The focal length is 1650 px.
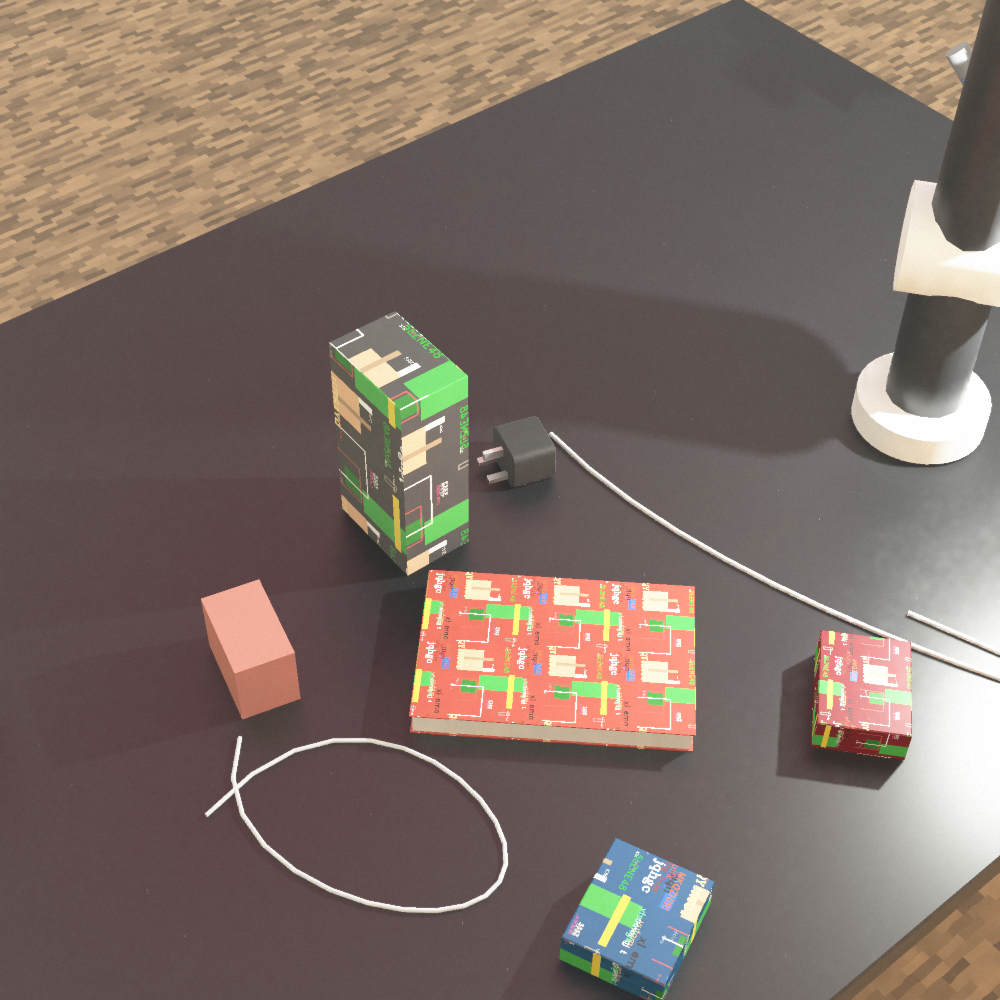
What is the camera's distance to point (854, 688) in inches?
46.80

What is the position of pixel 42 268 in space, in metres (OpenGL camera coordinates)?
(-0.707, 0.358, -2.546)

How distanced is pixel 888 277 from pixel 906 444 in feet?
0.825

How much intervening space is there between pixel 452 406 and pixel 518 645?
0.184 metres

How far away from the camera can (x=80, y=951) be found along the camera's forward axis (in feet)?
3.515

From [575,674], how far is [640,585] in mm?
101

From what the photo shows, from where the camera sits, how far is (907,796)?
1.161 metres

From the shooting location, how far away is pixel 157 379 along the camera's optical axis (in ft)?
4.758

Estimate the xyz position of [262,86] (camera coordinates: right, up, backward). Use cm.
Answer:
(-41.8, 72.8, -290.3)

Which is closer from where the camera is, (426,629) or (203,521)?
(426,629)

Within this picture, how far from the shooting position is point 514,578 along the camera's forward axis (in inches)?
49.96

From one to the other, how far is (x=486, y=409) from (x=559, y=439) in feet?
0.243

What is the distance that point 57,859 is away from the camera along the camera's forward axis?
111.8 centimetres

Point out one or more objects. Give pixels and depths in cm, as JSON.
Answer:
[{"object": "book", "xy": [556, 661], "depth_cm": 121.4}, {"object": "charger", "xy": [521, 453], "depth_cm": 134.1}]

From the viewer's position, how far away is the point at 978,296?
1.271m

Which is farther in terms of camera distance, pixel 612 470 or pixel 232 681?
pixel 612 470

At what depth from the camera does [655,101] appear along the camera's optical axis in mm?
1762

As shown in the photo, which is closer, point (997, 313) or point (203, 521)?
point (203, 521)
